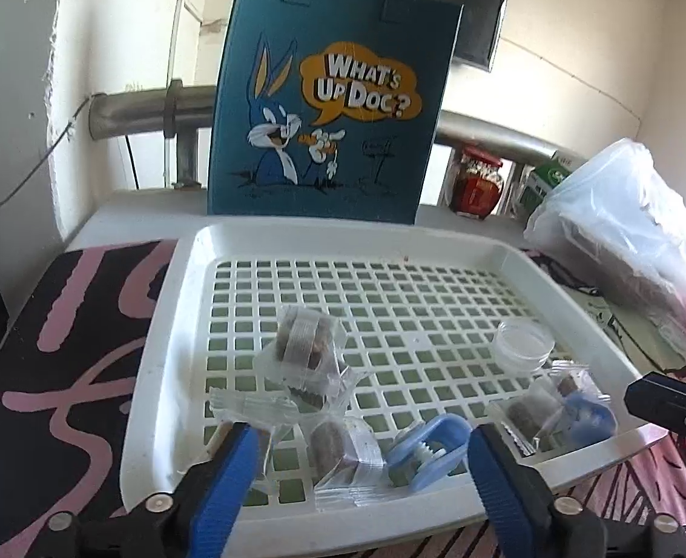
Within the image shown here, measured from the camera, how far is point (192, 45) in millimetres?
1047

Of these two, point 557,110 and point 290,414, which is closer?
point 290,414

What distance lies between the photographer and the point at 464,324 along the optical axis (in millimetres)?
265

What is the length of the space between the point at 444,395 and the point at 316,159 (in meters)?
0.311

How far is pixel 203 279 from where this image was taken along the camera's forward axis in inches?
10.26

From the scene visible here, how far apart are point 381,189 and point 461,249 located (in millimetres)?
143

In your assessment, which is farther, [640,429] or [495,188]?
[495,188]

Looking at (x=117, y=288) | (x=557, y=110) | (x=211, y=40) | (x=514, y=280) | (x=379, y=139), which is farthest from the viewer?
(x=557, y=110)

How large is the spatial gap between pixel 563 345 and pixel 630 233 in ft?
0.921

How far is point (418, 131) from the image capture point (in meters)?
0.417

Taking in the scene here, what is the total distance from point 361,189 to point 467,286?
19.0 centimetres

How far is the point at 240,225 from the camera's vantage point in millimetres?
295

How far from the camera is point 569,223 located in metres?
0.423

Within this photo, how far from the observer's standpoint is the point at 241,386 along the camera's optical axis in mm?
182

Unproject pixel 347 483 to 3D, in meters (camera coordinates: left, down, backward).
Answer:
(-0.001, 0.079, -0.129)

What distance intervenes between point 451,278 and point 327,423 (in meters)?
0.216

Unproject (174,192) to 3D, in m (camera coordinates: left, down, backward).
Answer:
(0.218, -0.118, -0.442)

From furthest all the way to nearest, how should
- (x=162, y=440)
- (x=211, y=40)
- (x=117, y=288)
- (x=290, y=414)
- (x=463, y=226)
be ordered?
1. (x=211, y=40)
2. (x=463, y=226)
3. (x=117, y=288)
4. (x=290, y=414)
5. (x=162, y=440)

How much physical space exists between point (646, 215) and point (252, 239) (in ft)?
1.457

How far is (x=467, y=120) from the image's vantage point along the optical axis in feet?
1.763

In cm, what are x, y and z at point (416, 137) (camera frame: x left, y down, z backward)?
(-8.5, -17.2, -42.0)

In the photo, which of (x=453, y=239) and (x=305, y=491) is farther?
(x=453, y=239)

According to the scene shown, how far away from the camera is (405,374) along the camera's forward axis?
0.210 metres
